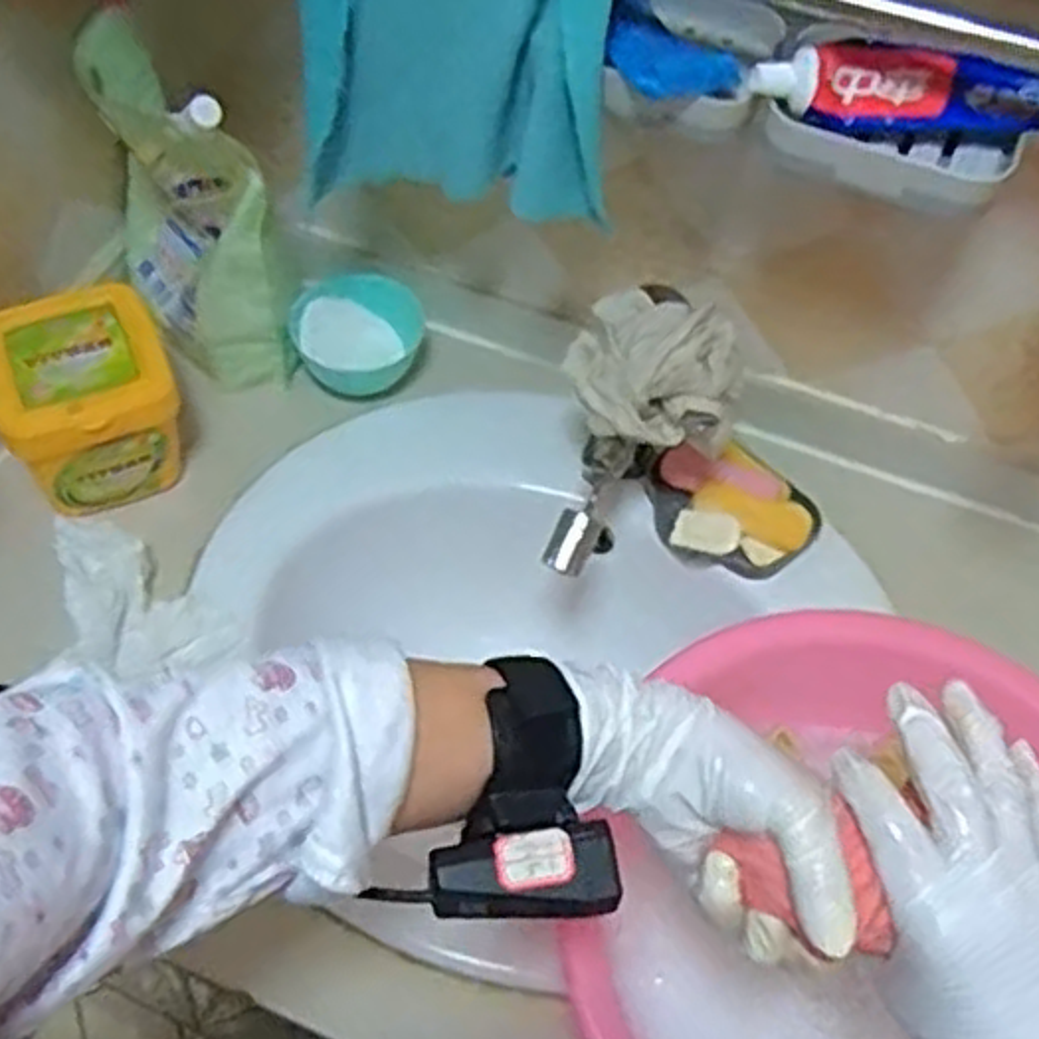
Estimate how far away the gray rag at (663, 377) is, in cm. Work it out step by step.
Edge pixels: (563, 367), (741, 367)
Actual span ≈ 11.1 cm
Span in pixels = 741 - 563 = 178 px
Focal length ≈ 1150 px
Distance = focal length * actual span / span in pixels = 1150 * 11.1 / 178 = 71.7 cm
